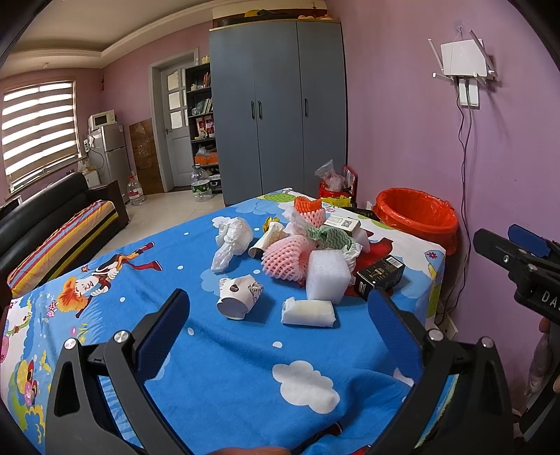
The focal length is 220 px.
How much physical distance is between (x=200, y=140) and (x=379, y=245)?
8.266 ft

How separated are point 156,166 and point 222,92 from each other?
74.81 inches

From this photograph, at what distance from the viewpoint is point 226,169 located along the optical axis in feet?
6.397

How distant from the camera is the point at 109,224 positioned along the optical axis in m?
1.712

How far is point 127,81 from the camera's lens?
2.148 meters

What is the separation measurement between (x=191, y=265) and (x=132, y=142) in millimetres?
3432

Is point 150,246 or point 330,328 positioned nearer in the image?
point 330,328

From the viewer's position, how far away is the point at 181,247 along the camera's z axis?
0.474m

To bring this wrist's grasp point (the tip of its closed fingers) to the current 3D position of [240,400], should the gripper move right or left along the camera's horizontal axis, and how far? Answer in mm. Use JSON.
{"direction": "left", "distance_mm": 42}

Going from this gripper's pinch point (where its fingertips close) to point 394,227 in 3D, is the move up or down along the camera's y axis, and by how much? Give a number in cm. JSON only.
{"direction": "up", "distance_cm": 4.1}

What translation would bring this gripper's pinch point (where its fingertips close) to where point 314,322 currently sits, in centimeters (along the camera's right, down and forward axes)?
(4.9, 8.7, 13.4)

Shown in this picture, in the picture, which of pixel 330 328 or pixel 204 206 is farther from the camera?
pixel 204 206

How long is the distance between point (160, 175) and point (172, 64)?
1.788 metres

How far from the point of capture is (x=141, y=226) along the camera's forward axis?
2017 millimetres

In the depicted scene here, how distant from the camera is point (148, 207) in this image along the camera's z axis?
2.523m

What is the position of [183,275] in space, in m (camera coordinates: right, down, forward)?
(-0.186, 0.088, 0.386)

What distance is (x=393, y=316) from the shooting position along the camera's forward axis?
0.262 feet

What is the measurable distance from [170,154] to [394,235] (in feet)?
11.324

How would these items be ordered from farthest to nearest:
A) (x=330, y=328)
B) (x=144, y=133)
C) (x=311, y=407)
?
1. (x=144, y=133)
2. (x=330, y=328)
3. (x=311, y=407)

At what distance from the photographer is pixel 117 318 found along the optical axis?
0.274 metres

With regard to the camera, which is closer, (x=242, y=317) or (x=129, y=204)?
(x=242, y=317)

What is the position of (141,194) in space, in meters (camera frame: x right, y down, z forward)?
(-2.032, -0.527, 2.703)

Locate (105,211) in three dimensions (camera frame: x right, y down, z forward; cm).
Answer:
(-174.5, -18.5, 165.6)

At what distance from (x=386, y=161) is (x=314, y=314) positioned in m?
1.054

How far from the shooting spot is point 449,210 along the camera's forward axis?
0.507 meters

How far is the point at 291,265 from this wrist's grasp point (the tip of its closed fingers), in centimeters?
19.4

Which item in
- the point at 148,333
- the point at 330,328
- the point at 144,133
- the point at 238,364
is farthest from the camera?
the point at 144,133
